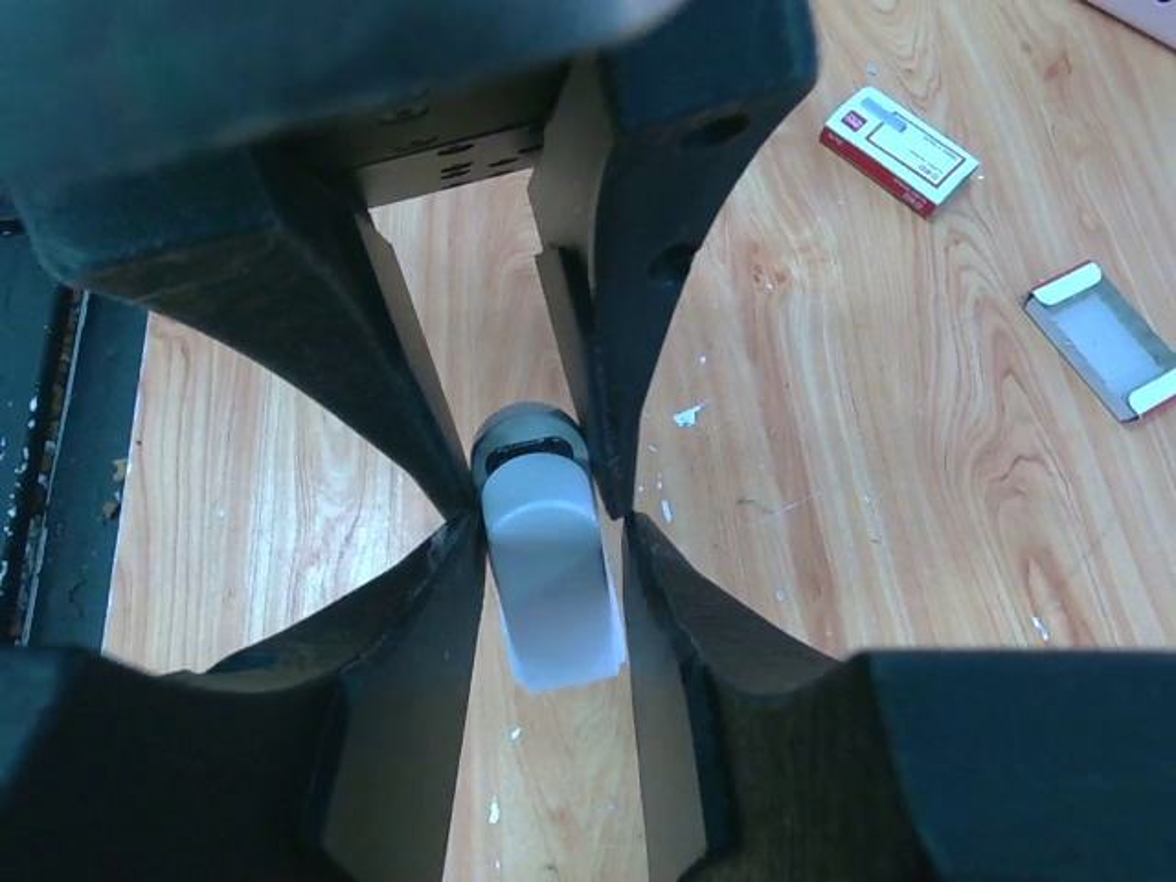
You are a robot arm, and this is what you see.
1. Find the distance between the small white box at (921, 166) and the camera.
34 cm
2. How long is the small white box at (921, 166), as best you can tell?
7 cm
